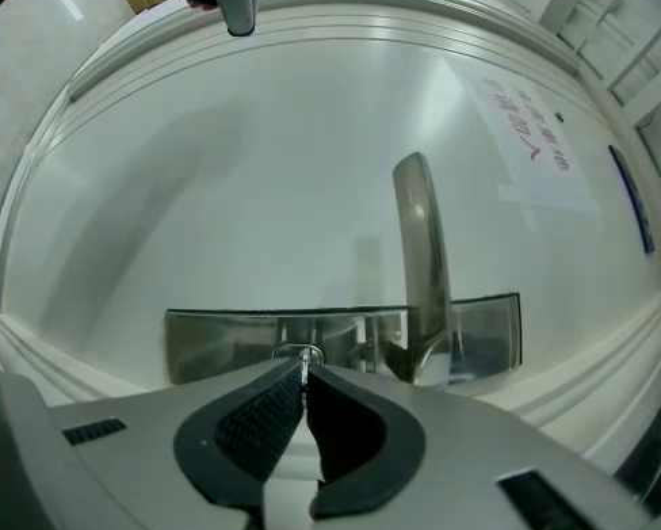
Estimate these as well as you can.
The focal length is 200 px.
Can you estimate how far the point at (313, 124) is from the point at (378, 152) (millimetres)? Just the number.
81
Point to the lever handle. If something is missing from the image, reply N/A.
(420, 244)
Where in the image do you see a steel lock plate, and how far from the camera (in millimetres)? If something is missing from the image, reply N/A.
(220, 339), 150 mm
